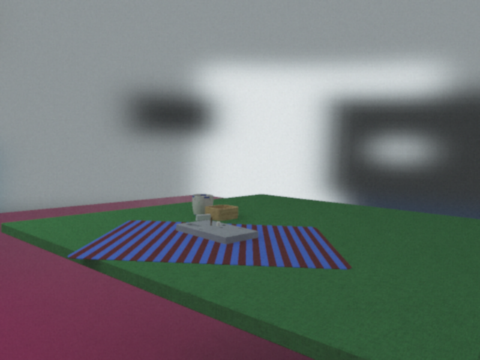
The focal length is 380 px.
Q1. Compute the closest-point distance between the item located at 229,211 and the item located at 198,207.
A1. About 0.015 m

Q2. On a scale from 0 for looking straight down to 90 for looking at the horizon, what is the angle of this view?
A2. About 86°

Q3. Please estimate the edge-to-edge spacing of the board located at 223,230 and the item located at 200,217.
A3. About 0.086 m

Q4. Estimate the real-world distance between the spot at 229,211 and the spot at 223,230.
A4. About 0.272 m

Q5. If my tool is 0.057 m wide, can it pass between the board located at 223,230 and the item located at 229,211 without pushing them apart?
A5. Yes

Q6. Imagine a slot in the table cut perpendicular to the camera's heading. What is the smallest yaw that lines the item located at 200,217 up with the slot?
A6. About 37°

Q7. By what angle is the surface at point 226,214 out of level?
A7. About 90°

